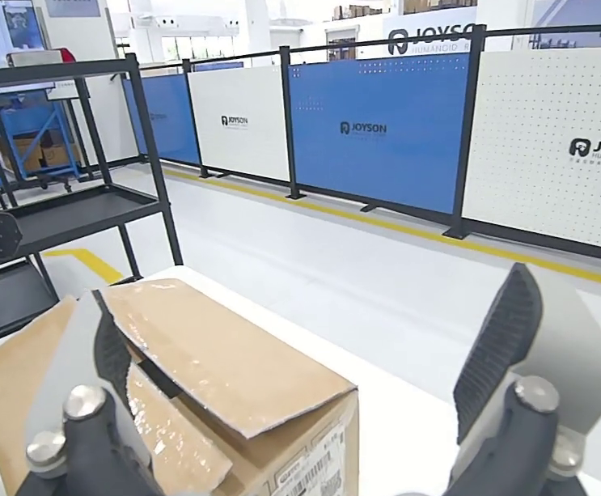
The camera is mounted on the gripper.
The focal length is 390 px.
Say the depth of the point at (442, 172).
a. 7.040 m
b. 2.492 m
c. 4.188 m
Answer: b.
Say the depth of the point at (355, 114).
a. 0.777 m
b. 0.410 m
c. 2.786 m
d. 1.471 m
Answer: c.
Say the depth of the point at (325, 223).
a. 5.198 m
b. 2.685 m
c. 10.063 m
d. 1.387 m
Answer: b.
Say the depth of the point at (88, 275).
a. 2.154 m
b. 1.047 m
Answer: a.
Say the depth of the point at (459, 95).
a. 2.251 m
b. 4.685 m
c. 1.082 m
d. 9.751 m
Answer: a.
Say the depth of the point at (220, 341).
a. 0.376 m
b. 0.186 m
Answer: a.
